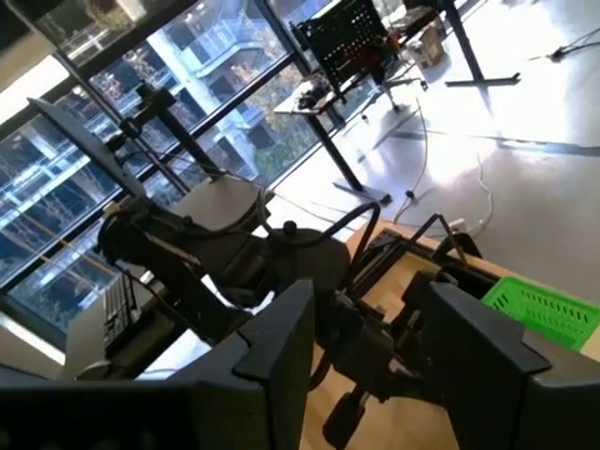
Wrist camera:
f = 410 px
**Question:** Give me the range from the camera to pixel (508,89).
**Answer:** about 3013 millimeters

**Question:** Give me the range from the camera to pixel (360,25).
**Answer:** about 2420 millimeters

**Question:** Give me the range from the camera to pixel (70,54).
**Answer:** about 3353 millimeters

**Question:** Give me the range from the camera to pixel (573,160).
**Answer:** about 2063 millimeters

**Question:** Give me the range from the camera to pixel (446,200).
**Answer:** about 2471 millimeters

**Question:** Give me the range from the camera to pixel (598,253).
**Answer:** about 1588 millimeters

